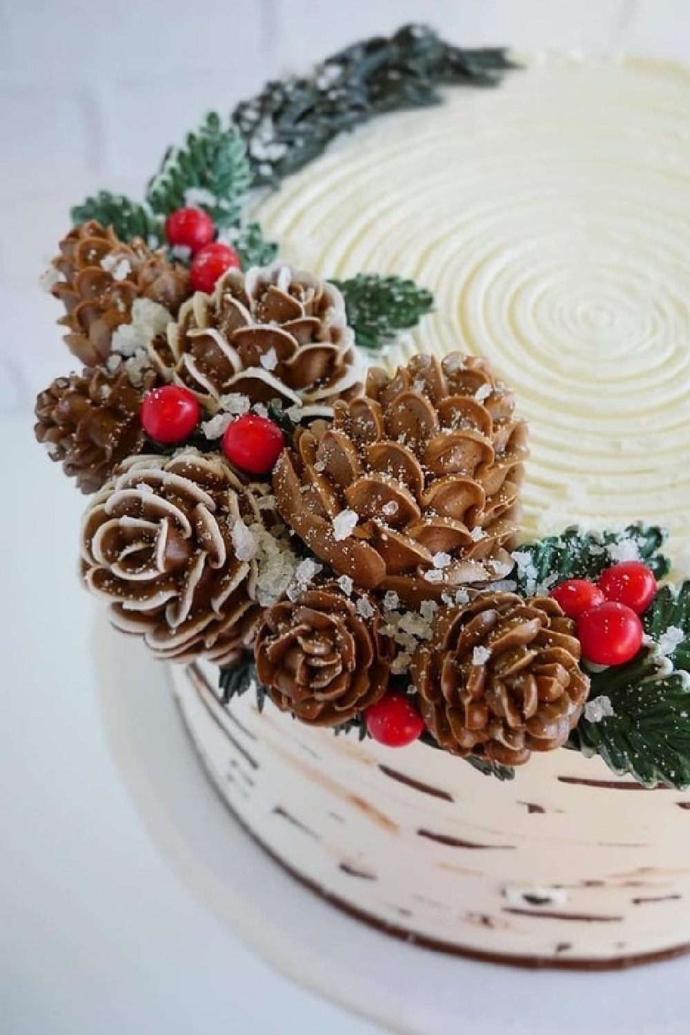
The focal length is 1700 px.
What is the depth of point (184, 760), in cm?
45.3
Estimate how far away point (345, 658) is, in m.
0.32
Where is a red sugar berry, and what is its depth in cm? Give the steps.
Position in the image: (252, 443)
Opposite edges: (225, 430), (277, 457)
Size in the image = sqrt((277 - 225)**2 + (457 - 430)**2) = 59 px
Real size ~ 1.2 cm
Depth = focal length * real size / size in the image = 1700 * 1.2 / 59 = 34.6 cm
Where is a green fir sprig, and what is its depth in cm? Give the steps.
Position in the image: (356, 95)
Opposite edges: (244, 139), (503, 50)
Size in the image = sqrt((503 - 244)**2 + (139 - 50)**2) = 274 px
Real size ~ 7.9 cm
Depth = focal length * real size / size in the image = 1700 * 7.9 / 274 = 49.0 cm
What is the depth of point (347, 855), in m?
0.40
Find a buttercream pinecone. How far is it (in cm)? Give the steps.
Position in the image: (410, 480)
Opposite edges: (308, 546), (513, 414)
Size in the image = sqrt((513 - 308)**2 + (546 - 414)**2) = 244 px
Real size ~ 4.7 cm
Depth = focal length * real size / size in the image = 1700 * 4.7 / 244 = 32.7 cm
